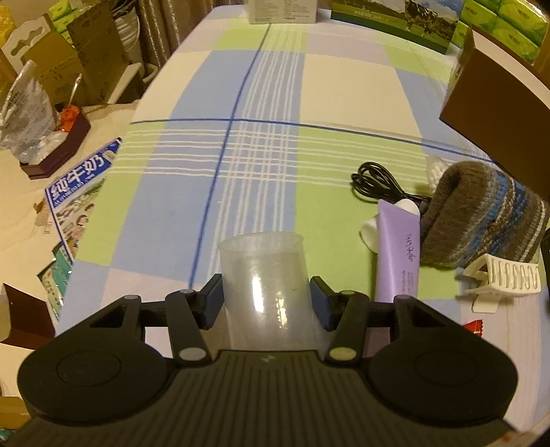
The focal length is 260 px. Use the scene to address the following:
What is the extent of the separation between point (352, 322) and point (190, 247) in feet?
0.48

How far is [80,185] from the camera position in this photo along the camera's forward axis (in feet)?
1.40

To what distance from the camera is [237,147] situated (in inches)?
9.50

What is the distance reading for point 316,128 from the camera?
0.25 metres

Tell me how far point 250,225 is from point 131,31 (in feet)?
4.42

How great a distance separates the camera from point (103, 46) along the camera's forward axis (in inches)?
27.84

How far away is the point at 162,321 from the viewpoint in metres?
0.09

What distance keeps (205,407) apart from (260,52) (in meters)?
0.41

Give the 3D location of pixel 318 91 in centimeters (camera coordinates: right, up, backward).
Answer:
(6.1, 15.7, -28.3)

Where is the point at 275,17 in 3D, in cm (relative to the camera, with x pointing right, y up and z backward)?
(1.3, 38.5, -37.8)

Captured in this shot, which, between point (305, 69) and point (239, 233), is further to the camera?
point (305, 69)

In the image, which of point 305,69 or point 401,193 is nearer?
point 401,193

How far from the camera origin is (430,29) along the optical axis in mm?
342

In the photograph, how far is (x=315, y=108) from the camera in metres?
0.27

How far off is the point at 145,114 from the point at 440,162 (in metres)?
0.32

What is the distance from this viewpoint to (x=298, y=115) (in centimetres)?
26.2

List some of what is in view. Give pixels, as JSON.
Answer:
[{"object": "clear cup", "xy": [266, 282]}]

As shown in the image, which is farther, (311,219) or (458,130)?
(458,130)
